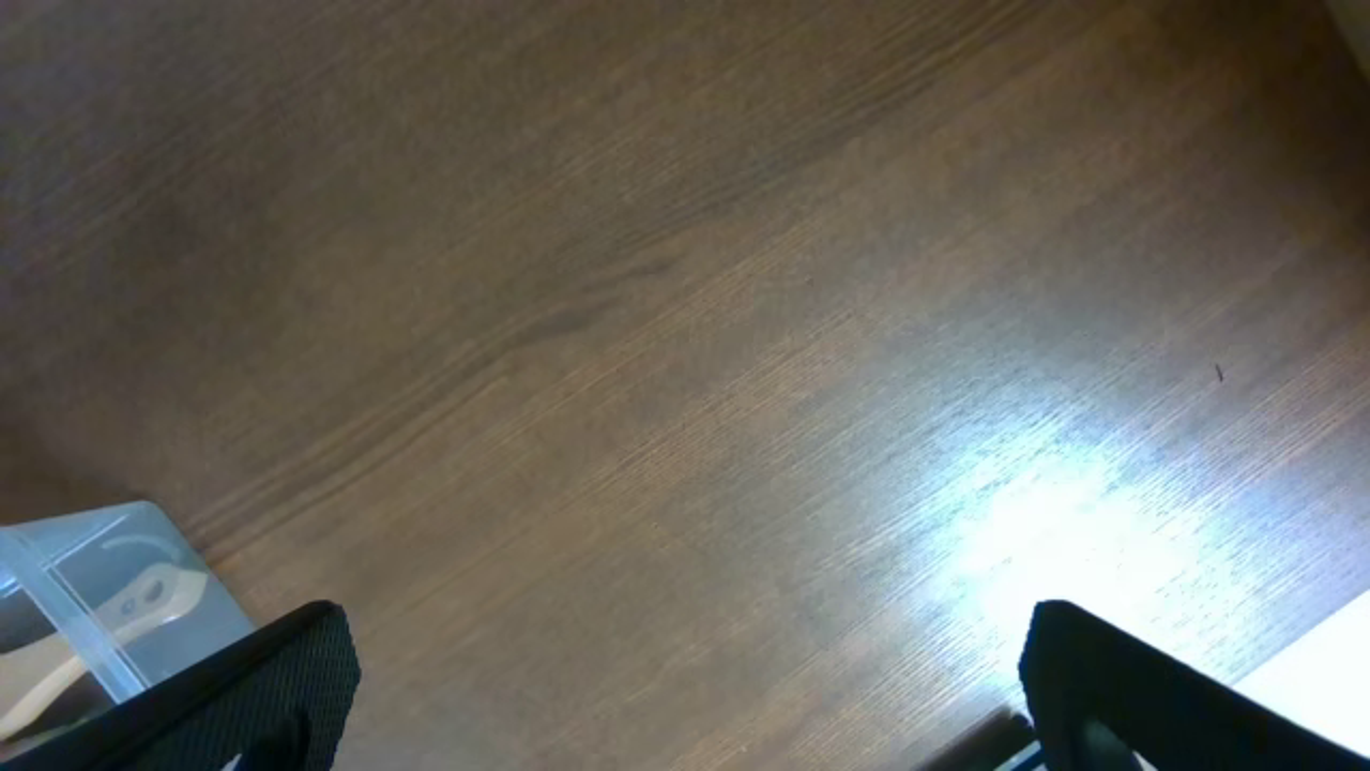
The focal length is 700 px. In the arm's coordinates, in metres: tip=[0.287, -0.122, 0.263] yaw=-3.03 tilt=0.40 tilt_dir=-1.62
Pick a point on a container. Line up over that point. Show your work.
Container: at (120, 611)
Where the gripper would land: (646, 430)
Offset right in the image ≈ -0.218 m
Offset up in the image ≈ -0.067 m
Image right, in the arm's axes = (cos(yaw), sin(yaw)) = (cos(-3.03), sin(-3.03)) = (-0.994, -0.111)
Image up, in the arm's axes = (-sin(yaw), cos(yaw)) = (0.111, -0.994)
Move = offset right × image right + offset up × image up = -0.218 × (-0.994, -0.111) + (-0.067) × (0.111, -0.994) = (0.209, 0.091) m
Goal = tip + move = (0.287, -0.122) + (0.209, 0.091) = (0.496, -0.031) m
Distance to move = √(0.209² + 0.091²) = 0.228 m
Already lined up (within 0.02 m)? 0.228 ≥ 0.02, so no
